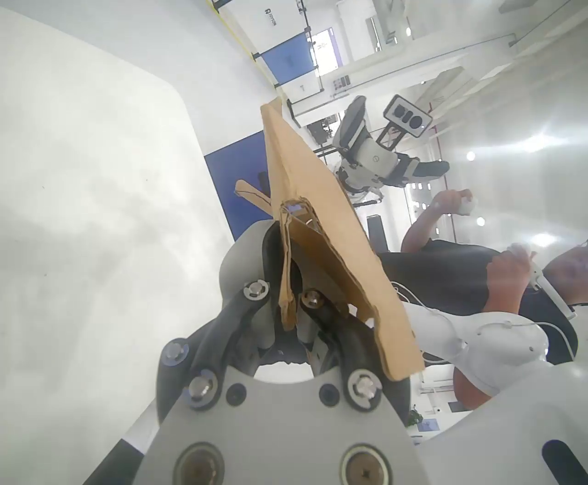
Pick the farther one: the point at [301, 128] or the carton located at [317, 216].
The point at [301, 128], by depth.
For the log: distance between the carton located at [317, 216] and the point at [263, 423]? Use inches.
Around 2.6 in.
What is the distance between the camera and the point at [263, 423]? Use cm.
Somewhere near 5.4 cm.
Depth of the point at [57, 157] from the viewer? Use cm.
Looks like 27.6 cm.
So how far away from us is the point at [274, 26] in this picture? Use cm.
343.3 cm.
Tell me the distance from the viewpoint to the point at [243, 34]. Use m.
3.410 m from the camera.
